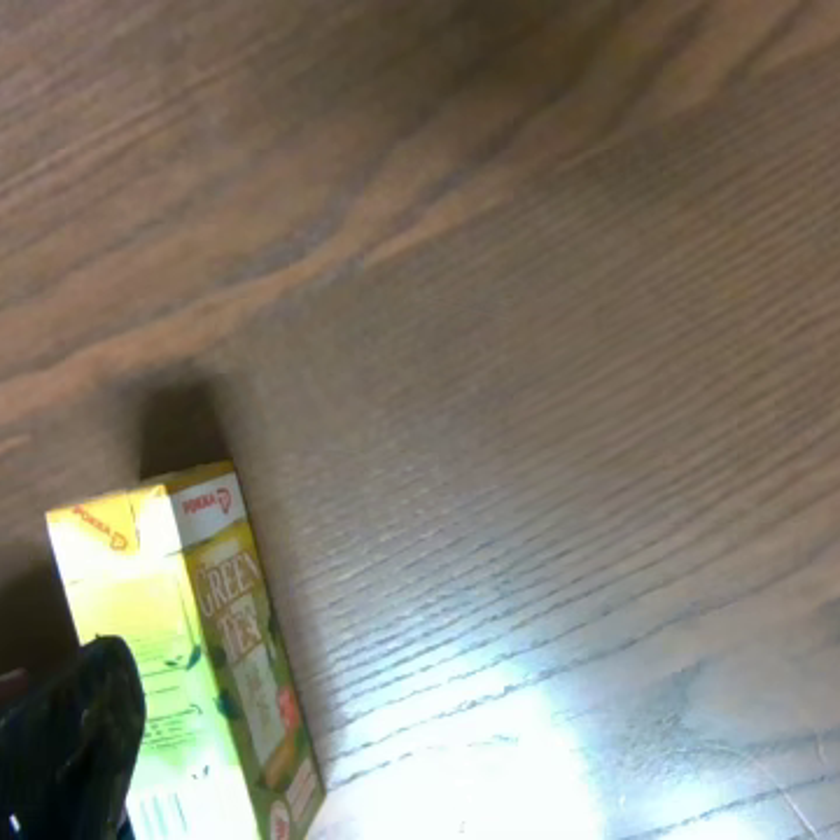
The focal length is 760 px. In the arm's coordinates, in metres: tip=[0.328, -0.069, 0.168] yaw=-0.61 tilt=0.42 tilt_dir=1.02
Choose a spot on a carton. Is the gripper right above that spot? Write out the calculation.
Carton: pixel (152, 544)
Where the gripper would land: (520, 509)
Error right in the image ≈ -0.108 m
Error up in the image ≈ -0.005 m
Image right, in the arm's axes = (cos(yaw), sin(yaw)) = (cos(-0.61), sin(-0.61)) = (0.820, -0.573)
Image up, in the arm's axes = (-sin(yaw), cos(yaw)) = (0.573, 0.820)
Move = error right × image right + error up × image up = -0.108 × (0.820, -0.573) + (-0.005) × (0.573, 0.820) = (-0.091, 0.058) m
New position = tip + move = (0.328, -0.069) + (-0.091, 0.058) = (0.237, -0.011) m
Length of the move = √((-0.091)² + 0.058²) = 0.108 m
Lined up (within 0.02 m)? 0.108 ≥ 0.02, so no
